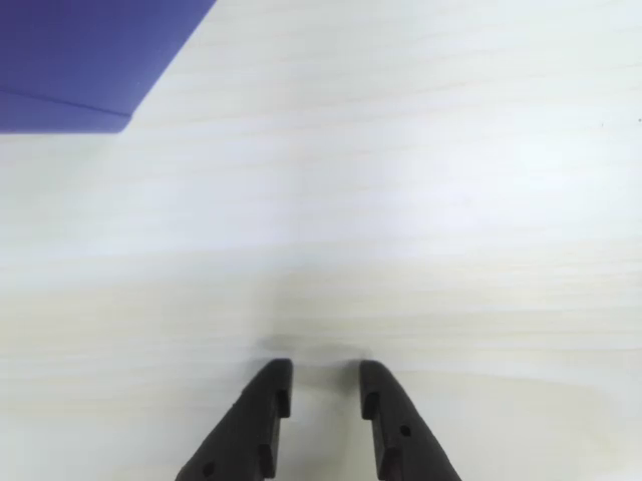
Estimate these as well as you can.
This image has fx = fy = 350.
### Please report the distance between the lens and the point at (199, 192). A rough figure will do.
About 13 centimeters.

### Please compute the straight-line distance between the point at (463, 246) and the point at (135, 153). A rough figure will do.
About 12 centimeters.

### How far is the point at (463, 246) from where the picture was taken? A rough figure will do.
About 12 centimeters.

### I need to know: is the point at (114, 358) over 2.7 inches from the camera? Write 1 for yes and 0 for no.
1

